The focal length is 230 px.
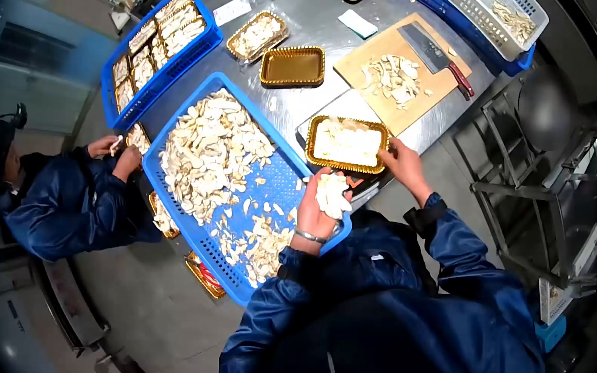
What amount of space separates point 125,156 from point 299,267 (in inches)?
27.02

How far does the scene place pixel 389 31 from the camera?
0.567 m

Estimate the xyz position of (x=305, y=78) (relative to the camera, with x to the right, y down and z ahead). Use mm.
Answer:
(18, -308, 616)

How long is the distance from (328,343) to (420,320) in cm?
10.2

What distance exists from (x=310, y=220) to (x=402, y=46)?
586mm

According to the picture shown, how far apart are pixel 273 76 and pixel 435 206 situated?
551 mm

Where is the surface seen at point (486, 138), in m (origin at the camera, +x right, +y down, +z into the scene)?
(1.226, -0.304, 1.127)

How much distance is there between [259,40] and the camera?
2.074ft

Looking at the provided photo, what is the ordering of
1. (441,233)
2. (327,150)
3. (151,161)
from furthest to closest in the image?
(151,161) > (327,150) > (441,233)

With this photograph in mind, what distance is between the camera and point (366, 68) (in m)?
0.589

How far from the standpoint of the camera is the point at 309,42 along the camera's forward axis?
635 millimetres

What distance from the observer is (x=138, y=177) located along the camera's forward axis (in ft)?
2.396

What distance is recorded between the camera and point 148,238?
72.8cm

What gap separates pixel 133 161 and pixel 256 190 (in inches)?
18.05

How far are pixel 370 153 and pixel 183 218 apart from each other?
573 millimetres

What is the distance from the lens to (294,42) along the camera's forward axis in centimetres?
64.0

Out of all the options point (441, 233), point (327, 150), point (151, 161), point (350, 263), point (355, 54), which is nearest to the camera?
point (441, 233)

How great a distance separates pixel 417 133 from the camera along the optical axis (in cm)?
59.1

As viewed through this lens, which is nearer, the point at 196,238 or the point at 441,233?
the point at 441,233

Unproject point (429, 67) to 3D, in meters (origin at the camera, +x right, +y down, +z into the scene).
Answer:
(0.391, -0.351, 0.545)

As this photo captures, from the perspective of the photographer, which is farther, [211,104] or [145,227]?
[145,227]

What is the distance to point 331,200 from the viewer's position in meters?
0.425
